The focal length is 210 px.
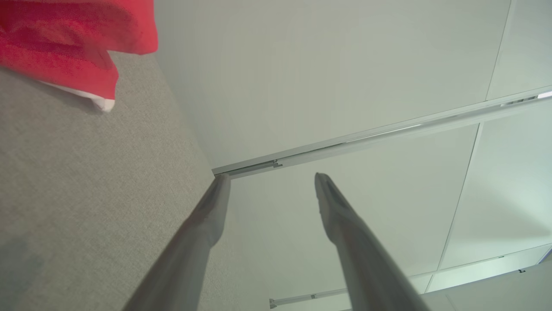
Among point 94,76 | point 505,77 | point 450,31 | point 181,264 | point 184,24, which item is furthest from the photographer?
point 505,77

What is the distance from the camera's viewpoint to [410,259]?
1201 mm

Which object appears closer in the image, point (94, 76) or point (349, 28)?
point (94, 76)

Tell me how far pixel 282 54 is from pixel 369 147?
0.45m

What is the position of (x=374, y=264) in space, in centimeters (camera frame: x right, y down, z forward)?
(2.8, 2.8, 6.0)

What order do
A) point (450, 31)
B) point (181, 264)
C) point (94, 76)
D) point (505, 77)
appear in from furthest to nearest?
point (505, 77)
point (450, 31)
point (94, 76)
point (181, 264)

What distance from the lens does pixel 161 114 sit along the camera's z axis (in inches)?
11.57

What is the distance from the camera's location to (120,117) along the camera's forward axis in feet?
0.69

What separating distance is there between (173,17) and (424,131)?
33.68 inches

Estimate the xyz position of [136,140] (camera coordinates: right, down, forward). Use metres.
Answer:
(-0.152, -0.028, 0.227)

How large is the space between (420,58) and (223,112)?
611mm

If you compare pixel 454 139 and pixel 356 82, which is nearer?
pixel 356 82

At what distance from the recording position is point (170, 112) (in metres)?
0.33

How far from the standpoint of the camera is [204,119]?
660 mm

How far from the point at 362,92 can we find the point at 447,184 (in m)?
0.63

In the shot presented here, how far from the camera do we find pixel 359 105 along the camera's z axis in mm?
687

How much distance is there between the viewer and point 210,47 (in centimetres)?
54.9

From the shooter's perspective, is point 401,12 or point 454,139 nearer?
point 401,12

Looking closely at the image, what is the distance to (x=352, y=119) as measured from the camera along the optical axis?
71.2 centimetres

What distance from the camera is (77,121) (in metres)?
0.16

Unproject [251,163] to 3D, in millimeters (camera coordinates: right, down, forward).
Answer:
(-94, -6, 779)

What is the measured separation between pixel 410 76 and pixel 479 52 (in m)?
0.22

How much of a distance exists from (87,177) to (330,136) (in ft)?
2.24
